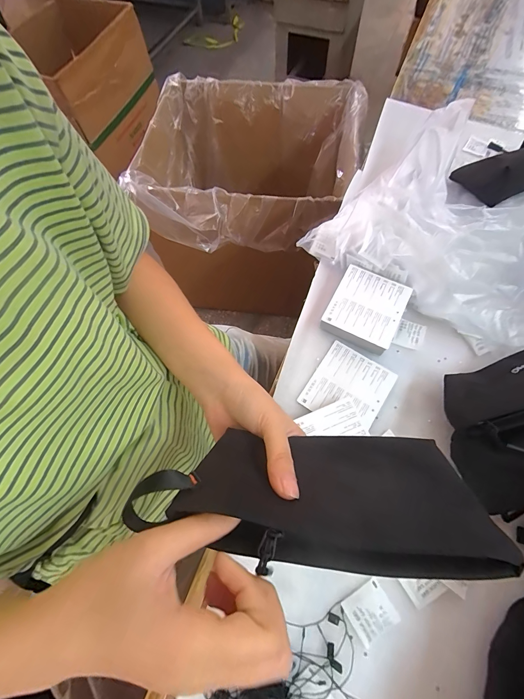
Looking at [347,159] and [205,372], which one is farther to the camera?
[347,159]

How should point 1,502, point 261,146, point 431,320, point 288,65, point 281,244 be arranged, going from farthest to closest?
point 288,65
point 261,146
point 281,244
point 431,320
point 1,502

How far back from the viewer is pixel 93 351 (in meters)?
0.224

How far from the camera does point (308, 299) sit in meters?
0.450

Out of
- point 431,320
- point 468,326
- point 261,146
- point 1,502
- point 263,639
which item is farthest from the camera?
point 261,146

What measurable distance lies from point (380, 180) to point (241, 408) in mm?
453

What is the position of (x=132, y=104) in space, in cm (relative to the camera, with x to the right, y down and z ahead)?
(-60.3, -114.0, 136.2)

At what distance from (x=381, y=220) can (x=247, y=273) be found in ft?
2.907

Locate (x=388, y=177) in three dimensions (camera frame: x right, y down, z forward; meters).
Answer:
(0.206, -0.283, 0.492)

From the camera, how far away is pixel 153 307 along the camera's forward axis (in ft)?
1.038

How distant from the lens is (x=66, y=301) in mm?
203

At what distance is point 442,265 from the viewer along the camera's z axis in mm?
349

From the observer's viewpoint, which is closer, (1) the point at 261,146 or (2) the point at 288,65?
(1) the point at 261,146

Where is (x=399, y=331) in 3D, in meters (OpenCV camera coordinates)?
(0.185, -0.026, 0.416)

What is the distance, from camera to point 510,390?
323 millimetres

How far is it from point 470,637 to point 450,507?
0.723 feet

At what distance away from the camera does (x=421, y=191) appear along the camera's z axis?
0.430m

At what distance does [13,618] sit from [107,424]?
0.396 ft

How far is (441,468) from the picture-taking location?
20.4cm

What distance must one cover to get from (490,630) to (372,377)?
25.4cm

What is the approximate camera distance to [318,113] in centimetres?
93.8

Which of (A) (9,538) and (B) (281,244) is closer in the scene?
(A) (9,538)

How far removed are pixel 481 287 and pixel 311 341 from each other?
20.4 centimetres
